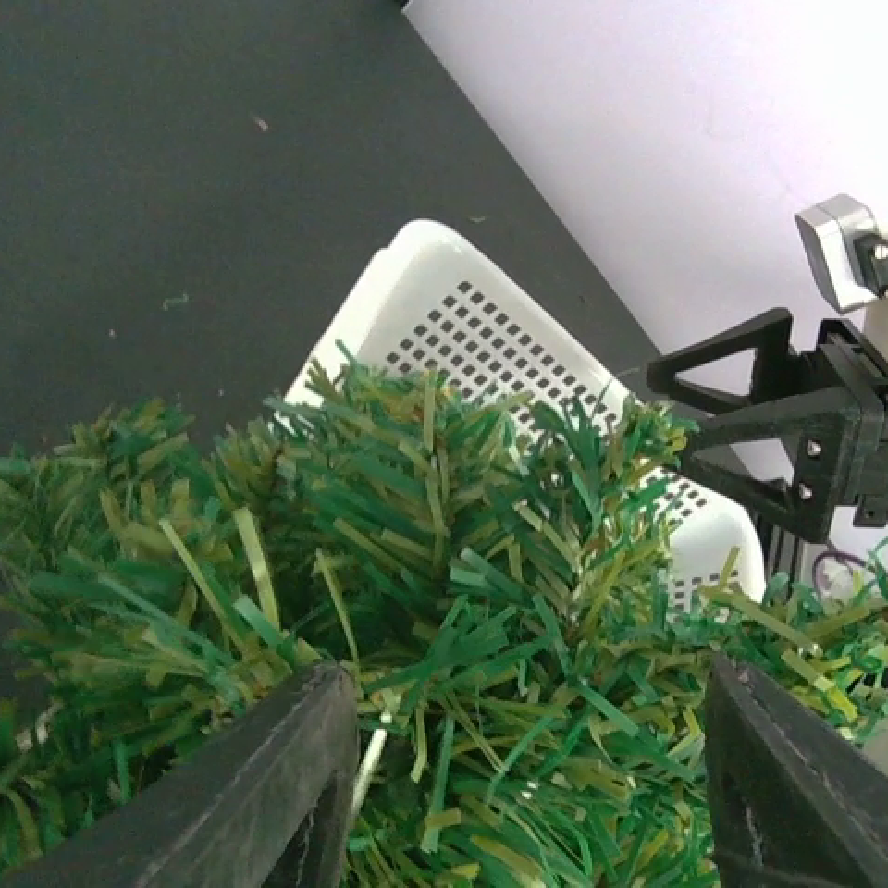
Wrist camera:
Q: How far does the TCP still need to travel forward to reach the level of the basket near x=430, y=304?
A: 0.373 m.
Q: Should the end effector go left or right so it's aligned with the basket near x=430, y=304?
A: Left.
